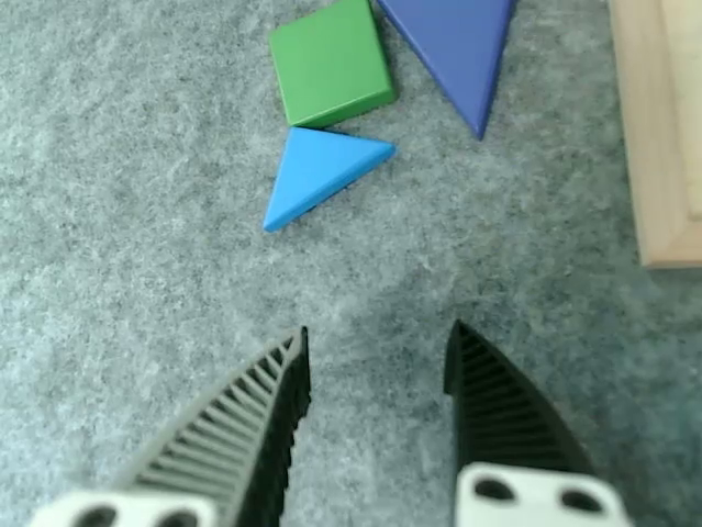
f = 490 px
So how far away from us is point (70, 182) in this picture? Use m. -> ~0.180m.
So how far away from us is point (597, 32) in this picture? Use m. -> ~0.144m.
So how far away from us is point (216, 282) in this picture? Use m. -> ~0.159m.
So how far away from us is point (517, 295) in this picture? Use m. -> ~0.136m.
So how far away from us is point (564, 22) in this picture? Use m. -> ~0.146m.
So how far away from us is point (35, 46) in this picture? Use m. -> ~0.196m.
